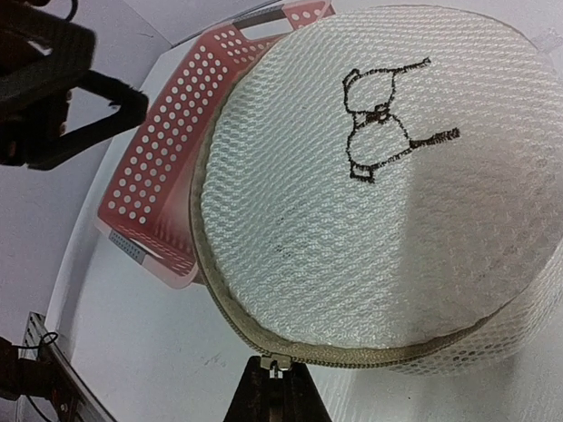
> is the point at [49, 276] closer than 280 millimeters to the camera
Yes or no?
no
> depth from camera for the point at [83, 408]
Measure in millimeters.
313
> What's the length of the vector from the point at [304, 23] to the point at [46, 87]? Measure in millimeters.
278
> Which one is more in the foreground, the point at [304, 23] or the point at [46, 87]?
point at [46, 87]
> The point at [163, 38] closer than 400 millimeters to the lens? Yes or no?
no
> Estimate depth: the point at [48, 185]. Measure in millimeters.
514
> How much distance separates the camera from the point at [85, 381]? Measure in millimeters.
349
